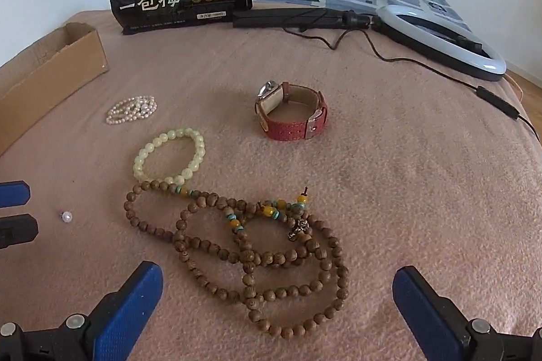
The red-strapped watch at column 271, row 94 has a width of 56 millimetres.
